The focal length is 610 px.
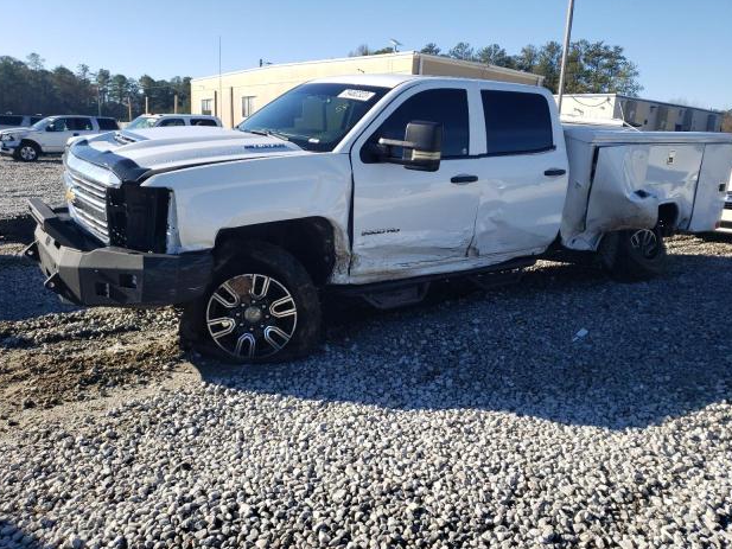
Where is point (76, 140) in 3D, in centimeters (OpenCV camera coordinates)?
(-240, -111, 509)

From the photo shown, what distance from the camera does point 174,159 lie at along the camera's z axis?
159 inches

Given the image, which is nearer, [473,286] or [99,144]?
[99,144]

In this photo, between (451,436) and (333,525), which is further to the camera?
(451,436)

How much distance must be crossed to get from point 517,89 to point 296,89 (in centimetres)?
212

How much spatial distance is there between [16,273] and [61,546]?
4.82 metres

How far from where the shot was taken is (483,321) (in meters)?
5.52

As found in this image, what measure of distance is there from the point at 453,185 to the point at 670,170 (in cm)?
357

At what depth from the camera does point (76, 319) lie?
5.29m

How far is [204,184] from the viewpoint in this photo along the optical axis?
3.91 metres

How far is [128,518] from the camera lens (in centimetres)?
277

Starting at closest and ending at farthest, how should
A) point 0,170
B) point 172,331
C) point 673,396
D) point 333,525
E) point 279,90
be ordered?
1. point 333,525
2. point 673,396
3. point 172,331
4. point 0,170
5. point 279,90

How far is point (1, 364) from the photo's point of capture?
14.3 feet

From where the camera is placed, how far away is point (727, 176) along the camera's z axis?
7.93m

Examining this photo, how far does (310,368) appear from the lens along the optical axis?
4.46 m

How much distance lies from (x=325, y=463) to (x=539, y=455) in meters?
1.21

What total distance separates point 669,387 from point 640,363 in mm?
379

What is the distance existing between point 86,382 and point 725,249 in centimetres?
943

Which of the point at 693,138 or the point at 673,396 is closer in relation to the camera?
the point at 673,396

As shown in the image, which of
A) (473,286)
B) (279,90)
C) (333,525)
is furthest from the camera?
(279,90)

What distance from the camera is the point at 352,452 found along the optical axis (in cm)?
340

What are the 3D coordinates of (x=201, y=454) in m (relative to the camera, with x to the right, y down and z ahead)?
(-0.89, 0.97, 3.31)

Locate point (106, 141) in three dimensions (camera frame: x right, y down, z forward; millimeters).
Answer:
(-2009, -1027, 4735)
